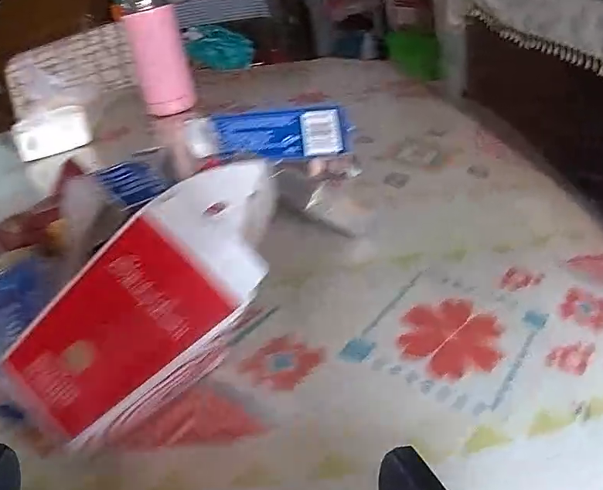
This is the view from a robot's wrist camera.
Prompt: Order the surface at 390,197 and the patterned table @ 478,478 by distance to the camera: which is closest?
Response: The patterned table @ 478,478

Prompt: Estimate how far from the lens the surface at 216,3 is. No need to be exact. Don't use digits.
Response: Two thousand seven hundred twenty-one millimetres

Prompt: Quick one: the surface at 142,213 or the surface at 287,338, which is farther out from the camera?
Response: The surface at 287,338

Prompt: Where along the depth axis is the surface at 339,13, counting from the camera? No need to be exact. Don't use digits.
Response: Three thousand seven hundred thirty-five millimetres

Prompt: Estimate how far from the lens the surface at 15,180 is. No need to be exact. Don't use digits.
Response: Four hundred seventy-six millimetres

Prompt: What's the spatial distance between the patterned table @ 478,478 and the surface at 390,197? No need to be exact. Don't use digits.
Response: Two hundred seventeen millimetres

